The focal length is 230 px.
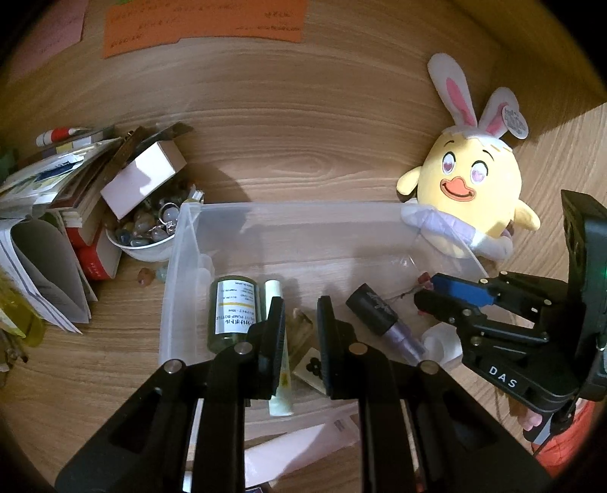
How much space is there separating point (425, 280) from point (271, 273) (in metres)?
0.170

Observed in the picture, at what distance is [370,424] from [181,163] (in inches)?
9.83

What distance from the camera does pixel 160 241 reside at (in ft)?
0.561

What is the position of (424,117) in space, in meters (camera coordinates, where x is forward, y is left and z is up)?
(0.264, -0.173, 0.182)

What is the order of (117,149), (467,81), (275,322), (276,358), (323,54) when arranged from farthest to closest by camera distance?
(467,81)
(323,54)
(117,149)
(275,322)
(276,358)

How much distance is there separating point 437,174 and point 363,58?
6.70 inches

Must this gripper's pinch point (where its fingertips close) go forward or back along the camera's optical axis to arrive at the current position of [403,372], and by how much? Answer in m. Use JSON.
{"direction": "back", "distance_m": 0.065}

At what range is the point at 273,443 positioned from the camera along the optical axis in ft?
0.384

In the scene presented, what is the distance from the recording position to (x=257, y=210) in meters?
0.184

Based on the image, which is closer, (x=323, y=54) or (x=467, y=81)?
(x=323, y=54)

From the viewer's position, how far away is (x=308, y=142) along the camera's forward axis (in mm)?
258

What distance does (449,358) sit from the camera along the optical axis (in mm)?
154

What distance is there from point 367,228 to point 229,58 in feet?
0.739

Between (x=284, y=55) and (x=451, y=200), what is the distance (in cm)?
24.8

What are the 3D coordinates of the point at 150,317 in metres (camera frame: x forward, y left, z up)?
(0.173, 0.140, -0.066)

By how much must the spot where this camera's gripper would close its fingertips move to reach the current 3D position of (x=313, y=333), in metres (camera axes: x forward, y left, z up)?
(0.048, -0.009, -0.036)

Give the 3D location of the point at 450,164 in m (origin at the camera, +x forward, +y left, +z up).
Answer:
(0.236, -0.184, 0.101)

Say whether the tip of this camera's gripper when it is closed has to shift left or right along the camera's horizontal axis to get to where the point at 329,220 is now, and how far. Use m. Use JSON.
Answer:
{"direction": "right", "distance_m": 0.025}

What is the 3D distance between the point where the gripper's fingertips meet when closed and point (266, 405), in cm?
8.8

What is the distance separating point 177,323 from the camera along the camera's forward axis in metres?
0.110

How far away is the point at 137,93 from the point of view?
152 mm

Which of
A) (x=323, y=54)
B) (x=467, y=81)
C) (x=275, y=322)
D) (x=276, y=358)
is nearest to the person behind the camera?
(x=276, y=358)

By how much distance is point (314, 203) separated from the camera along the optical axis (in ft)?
0.641

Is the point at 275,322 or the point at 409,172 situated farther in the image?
the point at 409,172

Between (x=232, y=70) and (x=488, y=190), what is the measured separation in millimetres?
306

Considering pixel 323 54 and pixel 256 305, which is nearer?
pixel 256 305

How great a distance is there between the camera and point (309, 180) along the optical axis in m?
0.297
